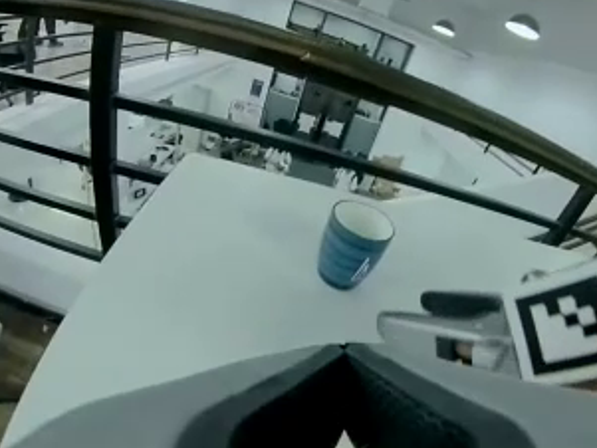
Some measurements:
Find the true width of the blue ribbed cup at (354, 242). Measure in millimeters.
67

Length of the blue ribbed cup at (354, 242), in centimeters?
10.4

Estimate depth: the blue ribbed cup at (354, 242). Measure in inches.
12.7

